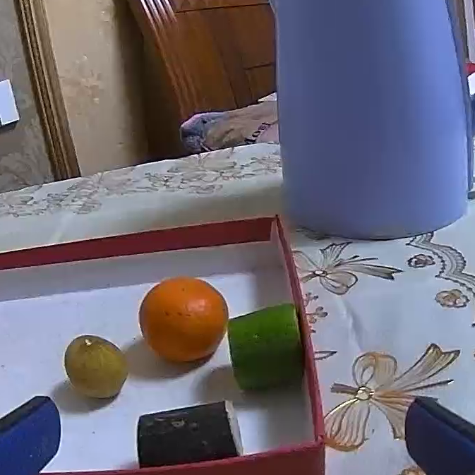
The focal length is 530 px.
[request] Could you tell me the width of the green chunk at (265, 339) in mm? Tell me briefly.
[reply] The green chunk at (265, 339) has a width of 30 millimeters.
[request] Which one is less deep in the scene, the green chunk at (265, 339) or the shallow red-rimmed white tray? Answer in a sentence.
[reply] Of the green chunk at (265, 339) and the shallow red-rimmed white tray, the camera is closer to the green chunk.
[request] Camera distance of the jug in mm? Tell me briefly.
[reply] The scene depth at the jug is 330 millimeters.
